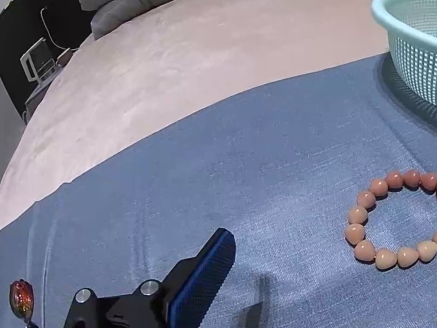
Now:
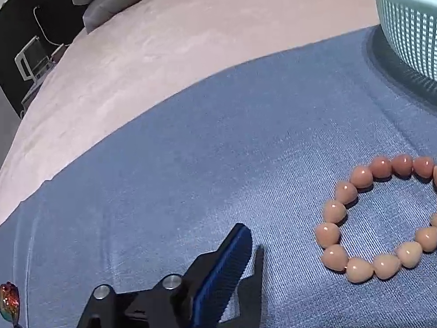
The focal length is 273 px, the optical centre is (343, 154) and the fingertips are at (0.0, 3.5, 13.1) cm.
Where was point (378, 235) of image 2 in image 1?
[393, 234]
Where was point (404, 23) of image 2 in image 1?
[413, 57]
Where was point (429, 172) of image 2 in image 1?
[433, 185]
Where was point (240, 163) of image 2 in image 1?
[269, 173]
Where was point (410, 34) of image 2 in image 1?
[418, 67]
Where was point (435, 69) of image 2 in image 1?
out of view
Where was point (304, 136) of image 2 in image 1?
[327, 152]
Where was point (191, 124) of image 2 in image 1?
[219, 137]
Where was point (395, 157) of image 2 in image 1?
[405, 172]
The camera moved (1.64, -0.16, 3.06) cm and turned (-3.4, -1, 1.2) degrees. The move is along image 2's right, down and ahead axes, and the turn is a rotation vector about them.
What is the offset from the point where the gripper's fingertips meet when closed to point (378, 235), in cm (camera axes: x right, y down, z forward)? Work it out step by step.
Match in image 1: (393, 234)
Lens distortion: small
Without the rotation = (393, 234) rotated by (3.4, 1, -1.2) degrees = (399, 216)
Parallax in x = 399 - 378 = 21 px
Pixels from centre = 399 - 343 = 56 px
Depth = (focal length * move right - pixels from centre * move ahead) / parallax = (273 * 1.64 - 56 * 3.06) / 21 = (447.72 - 171.36) / 21 = 276.36 / 21 = 13.2 cm
Right of the camera = (x - centre x) * depth / focal length = (378 - 343) * 13.2 / 273 = 1.7 cm
Down from the camera = (y - centre y) * depth / focal length = (235 - 154) * 13.2 / 273 = 3.9 cm
Offset = (right, down, depth) - fingertips = (1.7, 3.9, 13.2) - (0.0, 3.5, 13.1) = (1.7, 0.4, 0.1) cm
If I closed now, would that point be between the fingertips? yes
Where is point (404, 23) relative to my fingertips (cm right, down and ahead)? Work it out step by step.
Match in image 1: (413, 57)
Lens distortion: too large to triangulate
Depth by eye ≈ 16.1 cm
Right of the camera ≈ 4.0 cm
Down from the camera ≈ -8.6 cm
Offset = (right, down, depth) - fingertips = (4.0, -8.6, 16.1) - (0.0, 3.5, 13.1) = (4.0, -12.1, 3.0) cm
If I closed now, would that point be between the fingertips? no
